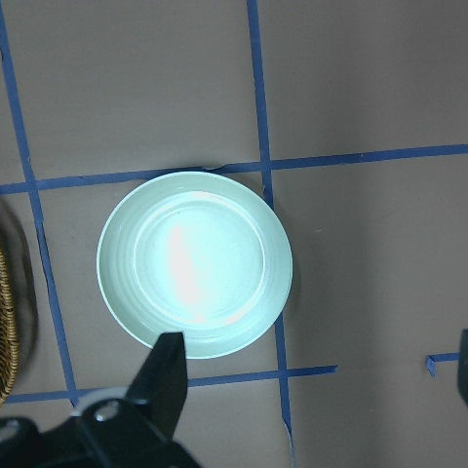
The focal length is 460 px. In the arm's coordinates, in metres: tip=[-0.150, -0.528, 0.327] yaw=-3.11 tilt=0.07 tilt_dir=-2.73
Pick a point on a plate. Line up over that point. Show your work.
Plate: at (195, 253)
Going straight down, the gripper lands at: (285, 213)
Gap right in the picture ≈ -0.096 m
Gap up in the picture ≈ -0.040 m
Picture right, in the arm's axes = (cos(yaw), sin(yaw)) = (cos(-3.11), sin(-3.11)) = (-1.000, -0.032)
Picture up, in the arm's axes = (-sin(yaw), cos(yaw)) = (0.032, -1.000)
Move = gap right * picture right + gap up * picture up = -0.096 * (-1.000, -0.032) + (-0.040) * (0.032, -1.000) = (0.095, 0.043) m
Target = tip + move = (-0.150, -0.528) + (0.095, 0.043) = (-0.055, -0.485) m
Distance to move = sqrt(0.095^2 + 0.043^2) = 0.104 m
Lined up to begin with (within 0.02 m)? 0.104 >= 0.02, so no
